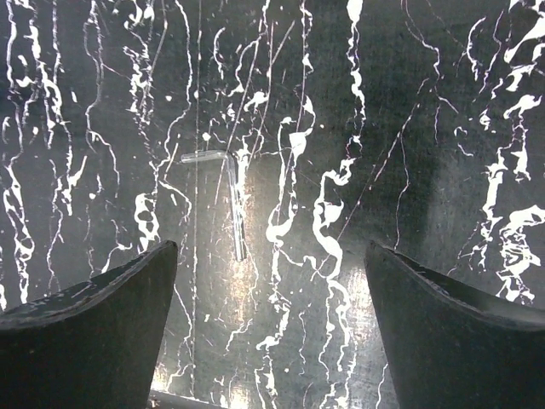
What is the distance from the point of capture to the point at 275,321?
294mm

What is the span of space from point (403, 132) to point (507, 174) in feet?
0.252

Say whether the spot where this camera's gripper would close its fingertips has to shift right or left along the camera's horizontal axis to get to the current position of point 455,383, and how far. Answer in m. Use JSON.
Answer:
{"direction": "right", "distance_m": 0.043}

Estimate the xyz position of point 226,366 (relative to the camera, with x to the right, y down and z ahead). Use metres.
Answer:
(-0.046, 0.150, 0.313)

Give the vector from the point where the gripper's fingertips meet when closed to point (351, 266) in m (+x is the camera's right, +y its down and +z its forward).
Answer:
(0.063, 0.028, 0.121)

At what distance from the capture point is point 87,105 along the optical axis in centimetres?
31.2

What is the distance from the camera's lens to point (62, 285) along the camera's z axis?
1.153 feet

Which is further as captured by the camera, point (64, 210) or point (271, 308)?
point (64, 210)

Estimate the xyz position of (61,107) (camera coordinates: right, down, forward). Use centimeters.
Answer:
(-20.8, -9.7, 32.0)

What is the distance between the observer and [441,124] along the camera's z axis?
0.238 m

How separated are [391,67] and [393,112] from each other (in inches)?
1.25

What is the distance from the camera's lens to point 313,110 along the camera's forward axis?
26.0cm

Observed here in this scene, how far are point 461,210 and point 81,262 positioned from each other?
35.4 cm

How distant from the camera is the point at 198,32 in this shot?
0.902 ft

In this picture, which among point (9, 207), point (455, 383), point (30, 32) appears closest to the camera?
point (455, 383)

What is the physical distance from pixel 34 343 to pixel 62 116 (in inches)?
12.93

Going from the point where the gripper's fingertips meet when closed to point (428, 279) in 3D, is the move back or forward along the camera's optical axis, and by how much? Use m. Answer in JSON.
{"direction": "back", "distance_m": 0.049}

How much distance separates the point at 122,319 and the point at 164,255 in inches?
1.56

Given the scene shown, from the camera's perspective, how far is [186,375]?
327mm

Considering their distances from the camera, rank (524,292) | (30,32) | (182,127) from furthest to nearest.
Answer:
1. (30,32)
2. (182,127)
3. (524,292)

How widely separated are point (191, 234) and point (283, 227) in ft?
0.284

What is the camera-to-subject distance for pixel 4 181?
13.84 inches

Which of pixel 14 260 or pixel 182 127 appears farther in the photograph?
pixel 14 260

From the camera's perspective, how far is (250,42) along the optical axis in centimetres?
26.5

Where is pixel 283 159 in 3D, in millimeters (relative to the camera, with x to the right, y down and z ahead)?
(7, -39, 271)

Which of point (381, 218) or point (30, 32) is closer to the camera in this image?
point (381, 218)

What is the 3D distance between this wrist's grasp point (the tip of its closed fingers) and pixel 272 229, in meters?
0.133
